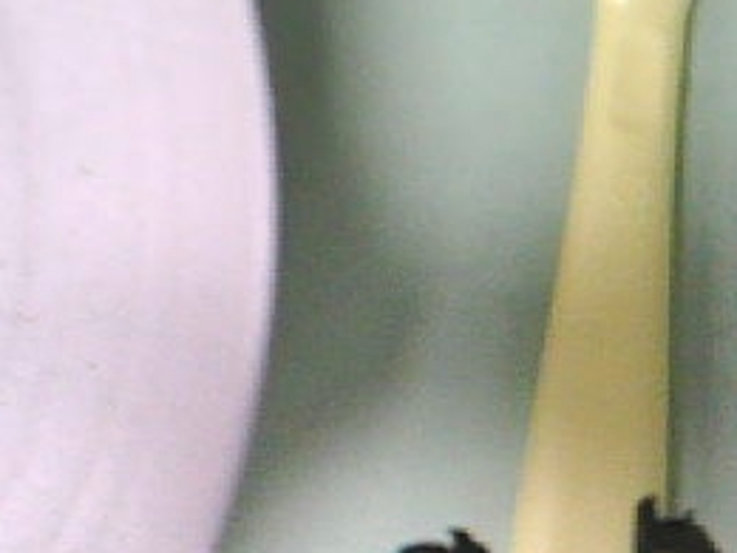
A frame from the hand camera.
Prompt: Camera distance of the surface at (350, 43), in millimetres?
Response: About 189 mm

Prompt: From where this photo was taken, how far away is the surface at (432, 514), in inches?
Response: About 7.6 in

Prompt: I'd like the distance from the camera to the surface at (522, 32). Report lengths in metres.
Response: About 0.186 m

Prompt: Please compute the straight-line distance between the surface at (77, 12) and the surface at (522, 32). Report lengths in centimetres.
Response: About 5.7 cm

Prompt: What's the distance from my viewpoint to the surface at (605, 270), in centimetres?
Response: About 18.3 cm

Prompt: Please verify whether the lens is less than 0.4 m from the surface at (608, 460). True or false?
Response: True

